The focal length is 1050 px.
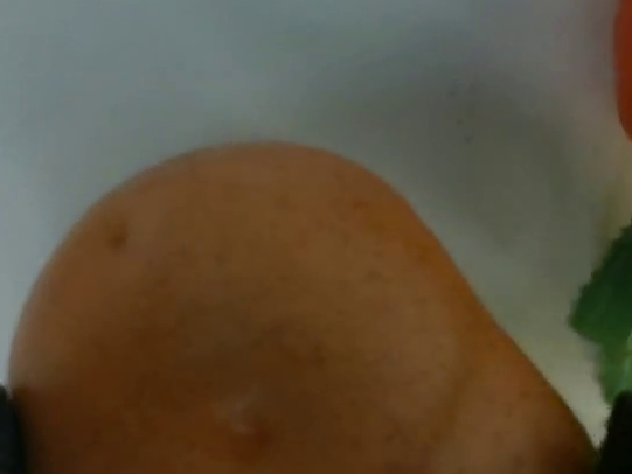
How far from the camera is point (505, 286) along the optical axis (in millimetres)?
165

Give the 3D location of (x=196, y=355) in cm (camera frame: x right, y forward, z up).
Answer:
(-1.2, 10.4, -1.2)

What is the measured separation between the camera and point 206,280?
0.106m

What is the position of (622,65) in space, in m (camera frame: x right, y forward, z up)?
(0.042, 0.146, 0.024)

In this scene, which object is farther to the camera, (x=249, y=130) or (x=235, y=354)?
(x=249, y=130)

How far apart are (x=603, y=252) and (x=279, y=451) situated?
84 millimetres

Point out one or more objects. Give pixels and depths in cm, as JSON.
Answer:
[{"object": "potato", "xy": [289, 381], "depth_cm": 10.2}]

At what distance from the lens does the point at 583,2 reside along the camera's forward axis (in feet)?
0.507

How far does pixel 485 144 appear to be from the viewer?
157 millimetres

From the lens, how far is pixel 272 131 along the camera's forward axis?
0.490 feet

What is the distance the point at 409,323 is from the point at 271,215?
0.059 feet

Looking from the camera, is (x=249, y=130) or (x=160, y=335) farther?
(x=249, y=130)

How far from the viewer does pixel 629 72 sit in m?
0.144

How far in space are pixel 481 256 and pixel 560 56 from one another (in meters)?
0.032

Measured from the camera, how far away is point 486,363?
11.0 centimetres

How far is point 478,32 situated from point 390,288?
0.196 ft

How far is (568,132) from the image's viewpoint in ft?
0.525
